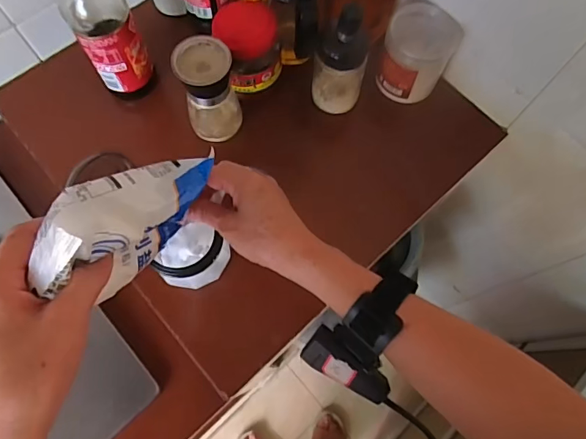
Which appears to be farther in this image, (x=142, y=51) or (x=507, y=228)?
(x=507, y=228)

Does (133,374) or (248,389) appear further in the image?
(248,389)

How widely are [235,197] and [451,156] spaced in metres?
0.407

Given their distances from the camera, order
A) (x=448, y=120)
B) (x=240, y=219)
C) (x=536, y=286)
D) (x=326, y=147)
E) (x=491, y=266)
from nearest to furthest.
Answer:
(x=240, y=219) < (x=448, y=120) < (x=326, y=147) < (x=536, y=286) < (x=491, y=266)

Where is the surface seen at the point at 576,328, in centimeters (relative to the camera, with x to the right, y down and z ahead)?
(50.9, 19.5, 80.1)

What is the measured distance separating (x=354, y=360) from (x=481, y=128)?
1.377 feet

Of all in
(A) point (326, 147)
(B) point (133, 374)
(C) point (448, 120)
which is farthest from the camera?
(A) point (326, 147)

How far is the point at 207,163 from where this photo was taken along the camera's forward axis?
343 millimetres

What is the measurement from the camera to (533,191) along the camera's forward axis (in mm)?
849

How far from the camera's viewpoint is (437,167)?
67.1 cm

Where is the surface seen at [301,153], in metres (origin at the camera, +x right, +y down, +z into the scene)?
(0.014, -0.105, 0.710)

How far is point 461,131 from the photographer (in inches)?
24.98

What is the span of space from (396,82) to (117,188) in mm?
402

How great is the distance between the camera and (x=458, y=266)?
1050 mm

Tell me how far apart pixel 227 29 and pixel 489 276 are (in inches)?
30.28

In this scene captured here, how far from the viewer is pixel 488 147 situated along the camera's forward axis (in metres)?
0.617

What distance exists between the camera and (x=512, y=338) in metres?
0.954

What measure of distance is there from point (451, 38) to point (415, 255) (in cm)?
29.9

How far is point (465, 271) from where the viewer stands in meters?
1.035

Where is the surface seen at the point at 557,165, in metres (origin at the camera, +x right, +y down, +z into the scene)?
(0.480, -0.099, 0.798)

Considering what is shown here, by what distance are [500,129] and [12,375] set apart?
59.6 centimetres

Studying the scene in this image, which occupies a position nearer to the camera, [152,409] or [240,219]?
[240,219]

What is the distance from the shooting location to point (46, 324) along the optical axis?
0.252 meters
